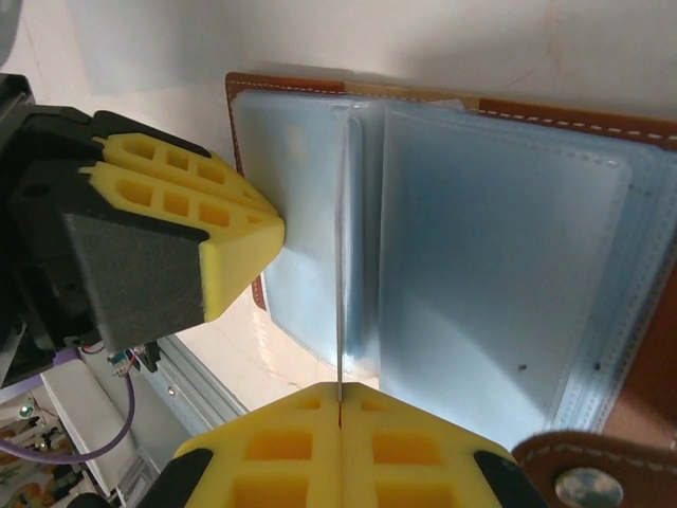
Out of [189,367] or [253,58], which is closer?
[253,58]

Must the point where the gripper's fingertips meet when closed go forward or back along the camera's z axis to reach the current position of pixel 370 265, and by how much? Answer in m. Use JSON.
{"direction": "forward", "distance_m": 0.036}

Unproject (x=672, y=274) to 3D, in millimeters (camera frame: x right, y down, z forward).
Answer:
(62, 4, 76)

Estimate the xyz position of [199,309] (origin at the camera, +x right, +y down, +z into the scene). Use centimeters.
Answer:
(-4.5, 1.8, 13.7)

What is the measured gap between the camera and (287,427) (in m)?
0.07

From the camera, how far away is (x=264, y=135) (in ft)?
0.47

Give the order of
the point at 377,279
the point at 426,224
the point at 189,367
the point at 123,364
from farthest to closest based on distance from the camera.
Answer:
1. the point at 123,364
2. the point at 189,367
3. the point at 377,279
4. the point at 426,224

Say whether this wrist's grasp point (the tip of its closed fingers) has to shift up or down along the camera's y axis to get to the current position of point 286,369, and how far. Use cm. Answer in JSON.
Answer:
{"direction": "down", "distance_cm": 2.7}

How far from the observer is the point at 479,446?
64 millimetres

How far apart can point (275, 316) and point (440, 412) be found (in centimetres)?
8.3

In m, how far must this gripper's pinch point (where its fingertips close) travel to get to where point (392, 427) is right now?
0.03

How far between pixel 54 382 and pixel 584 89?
0.88 metres

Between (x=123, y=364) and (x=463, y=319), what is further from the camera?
(x=123, y=364)

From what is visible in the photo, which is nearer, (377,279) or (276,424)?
(276,424)

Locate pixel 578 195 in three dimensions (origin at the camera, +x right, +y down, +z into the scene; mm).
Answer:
(48, -12, 81)

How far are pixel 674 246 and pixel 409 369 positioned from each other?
0.08 meters

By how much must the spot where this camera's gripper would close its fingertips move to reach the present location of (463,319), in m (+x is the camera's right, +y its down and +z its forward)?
(0.033, -0.016, 0.018)

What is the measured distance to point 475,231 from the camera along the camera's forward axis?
0.329 ft

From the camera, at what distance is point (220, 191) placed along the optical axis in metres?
0.14

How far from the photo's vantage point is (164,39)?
18.4cm

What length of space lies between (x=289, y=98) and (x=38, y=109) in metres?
0.08

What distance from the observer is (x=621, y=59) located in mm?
75

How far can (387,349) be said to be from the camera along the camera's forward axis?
0.14 metres

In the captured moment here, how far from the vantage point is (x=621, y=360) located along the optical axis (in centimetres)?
8.7

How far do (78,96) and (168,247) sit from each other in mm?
246

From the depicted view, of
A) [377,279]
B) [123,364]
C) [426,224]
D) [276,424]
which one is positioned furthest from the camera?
[123,364]

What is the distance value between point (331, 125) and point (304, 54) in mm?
29
